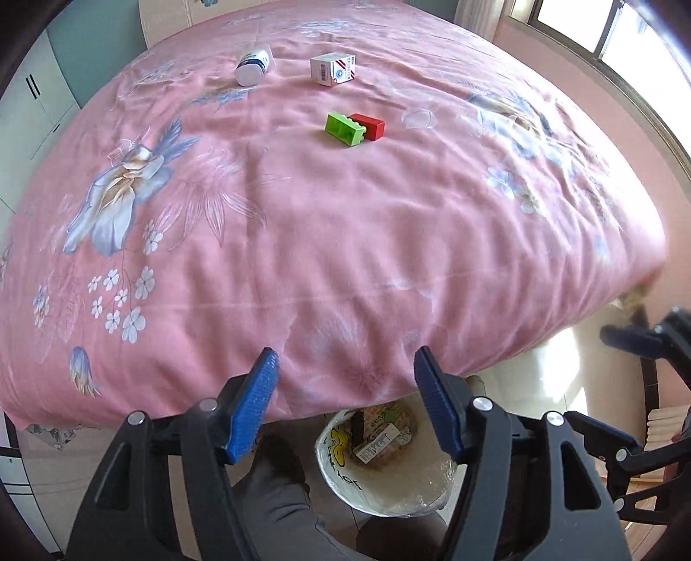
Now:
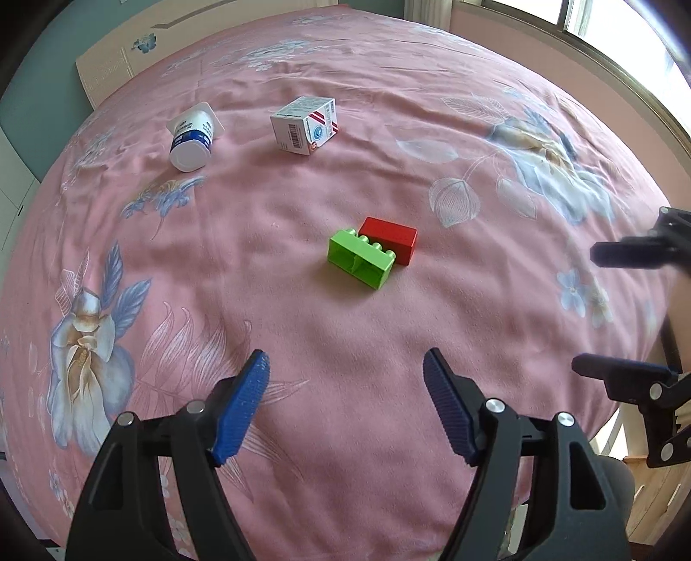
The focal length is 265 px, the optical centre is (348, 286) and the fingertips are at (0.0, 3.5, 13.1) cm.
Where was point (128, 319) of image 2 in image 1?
[178, 153]
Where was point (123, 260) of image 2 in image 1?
[183, 127]
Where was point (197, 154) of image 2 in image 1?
[254, 74]
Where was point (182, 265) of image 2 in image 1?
[227, 130]
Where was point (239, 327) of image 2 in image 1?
[259, 150]
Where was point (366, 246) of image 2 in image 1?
[349, 121]
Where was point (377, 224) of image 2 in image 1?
[360, 116]
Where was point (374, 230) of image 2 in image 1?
[357, 117]
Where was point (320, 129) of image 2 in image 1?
[341, 72]
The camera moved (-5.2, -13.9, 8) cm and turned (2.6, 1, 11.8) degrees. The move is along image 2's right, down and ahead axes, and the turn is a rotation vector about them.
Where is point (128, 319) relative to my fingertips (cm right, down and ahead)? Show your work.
Same point in image 1: (178, 153)
Lens distortion: too large to triangulate
Depth by eye ≈ 17.7 cm
Right of the camera ≈ -19.9 cm
Down from the camera ≈ 3.0 cm
From the fingertips = (right, down, depth) − fingertips = (-19.9, 3.0, 17.7) − (0.0, 3.5, 13.1) = (-19.9, -0.5, 4.6) cm
Would the fingertips close on that exact spot? no
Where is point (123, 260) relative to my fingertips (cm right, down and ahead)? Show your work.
Same point in image 1: (183, 127)
Lens distortion: too large to triangulate
Depth by eye ≈ 20.6 cm
Right of the camera ≈ -24.0 cm
Down from the camera ≈ -2.7 cm
From the fingertips = (right, down, depth) − fingertips = (-24.0, -2.7, 20.6) − (0.0, 3.5, 13.1) = (-24.0, -6.2, 7.5) cm
Would the fingertips close on that exact spot? no
